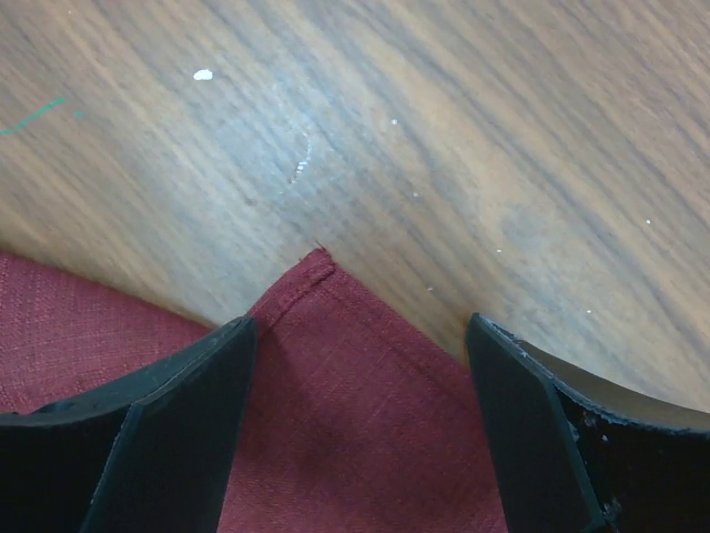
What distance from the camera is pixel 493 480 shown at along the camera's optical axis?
150 mm

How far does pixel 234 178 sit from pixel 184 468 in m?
0.097

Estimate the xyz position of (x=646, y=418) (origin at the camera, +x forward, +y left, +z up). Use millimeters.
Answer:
(63, -42, -21)

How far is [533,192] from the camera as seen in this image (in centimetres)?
14.9

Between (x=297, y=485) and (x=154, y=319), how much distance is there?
0.252ft

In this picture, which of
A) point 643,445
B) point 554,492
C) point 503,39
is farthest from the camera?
point 503,39

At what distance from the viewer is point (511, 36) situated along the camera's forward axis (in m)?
0.146

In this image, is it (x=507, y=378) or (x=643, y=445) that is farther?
(x=507, y=378)

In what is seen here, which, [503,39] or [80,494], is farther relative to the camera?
[503,39]

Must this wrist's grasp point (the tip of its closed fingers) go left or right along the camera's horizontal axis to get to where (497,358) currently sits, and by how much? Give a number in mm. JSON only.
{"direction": "right", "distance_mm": 38}

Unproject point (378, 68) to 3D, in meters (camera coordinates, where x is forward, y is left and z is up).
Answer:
(0.149, -0.005, 0.070)

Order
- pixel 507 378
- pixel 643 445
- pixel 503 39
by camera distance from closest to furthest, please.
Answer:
pixel 643 445 < pixel 507 378 < pixel 503 39

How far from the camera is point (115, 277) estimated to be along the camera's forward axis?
158 millimetres

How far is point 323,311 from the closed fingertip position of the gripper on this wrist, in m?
0.014

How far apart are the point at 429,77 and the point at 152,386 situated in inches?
4.98

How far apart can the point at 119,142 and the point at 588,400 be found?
0.541 feet

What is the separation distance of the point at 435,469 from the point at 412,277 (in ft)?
0.220

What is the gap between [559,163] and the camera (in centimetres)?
14.8

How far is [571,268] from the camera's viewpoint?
15.0 cm

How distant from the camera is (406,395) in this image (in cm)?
15.2

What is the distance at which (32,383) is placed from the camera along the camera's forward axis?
14.9 cm

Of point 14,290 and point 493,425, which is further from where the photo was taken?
point 14,290

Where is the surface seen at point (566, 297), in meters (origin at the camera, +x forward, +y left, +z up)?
(0.151, -0.070, -0.008)

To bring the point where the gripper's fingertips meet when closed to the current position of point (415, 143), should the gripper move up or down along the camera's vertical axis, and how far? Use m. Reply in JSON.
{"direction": "up", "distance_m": 0.062}

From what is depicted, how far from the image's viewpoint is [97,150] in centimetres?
15.5

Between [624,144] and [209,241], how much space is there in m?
0.147

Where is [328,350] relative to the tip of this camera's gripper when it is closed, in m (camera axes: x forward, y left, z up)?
(0.003, 0.011, -0.009)
